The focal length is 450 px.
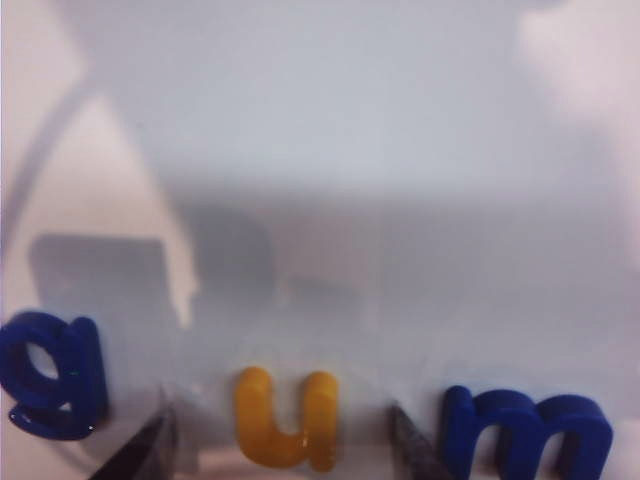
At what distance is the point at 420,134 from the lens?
77mm

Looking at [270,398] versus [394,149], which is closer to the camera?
[394,149]

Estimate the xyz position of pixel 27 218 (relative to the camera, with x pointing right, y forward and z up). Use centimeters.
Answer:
(-5.9, 9.0, 0.4)

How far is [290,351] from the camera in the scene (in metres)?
0.10

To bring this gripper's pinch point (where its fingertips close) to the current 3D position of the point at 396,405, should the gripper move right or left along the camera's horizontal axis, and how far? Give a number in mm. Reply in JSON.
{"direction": "right", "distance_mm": 24}

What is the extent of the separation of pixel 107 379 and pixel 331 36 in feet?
0.29

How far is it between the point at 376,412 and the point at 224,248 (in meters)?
0.05

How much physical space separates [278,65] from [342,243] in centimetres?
3.3

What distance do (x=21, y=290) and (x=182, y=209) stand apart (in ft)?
0.14

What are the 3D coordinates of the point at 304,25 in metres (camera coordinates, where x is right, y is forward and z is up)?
(-0.003, 0.072, 0.034)

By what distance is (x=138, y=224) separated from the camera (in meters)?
0.09

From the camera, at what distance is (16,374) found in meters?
0.10

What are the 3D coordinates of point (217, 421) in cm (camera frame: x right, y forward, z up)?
(-2.5, 10.6, -4.2)

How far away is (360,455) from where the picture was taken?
0.11m

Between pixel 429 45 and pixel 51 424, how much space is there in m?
0.11

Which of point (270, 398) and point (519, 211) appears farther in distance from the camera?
point (270, 398)

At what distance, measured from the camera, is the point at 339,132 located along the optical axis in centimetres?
7.8

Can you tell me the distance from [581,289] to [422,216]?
0.03 metres

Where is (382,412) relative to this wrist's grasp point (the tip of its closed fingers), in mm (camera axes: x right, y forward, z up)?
(21, 5, -1)

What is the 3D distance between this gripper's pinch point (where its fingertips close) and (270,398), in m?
0.006

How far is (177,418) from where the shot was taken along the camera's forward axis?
107 mm

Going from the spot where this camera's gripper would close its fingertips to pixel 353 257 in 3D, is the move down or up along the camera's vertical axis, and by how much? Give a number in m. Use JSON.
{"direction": "up", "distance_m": 0.034}

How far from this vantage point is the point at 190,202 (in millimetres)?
85

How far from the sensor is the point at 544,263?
84 millimetres
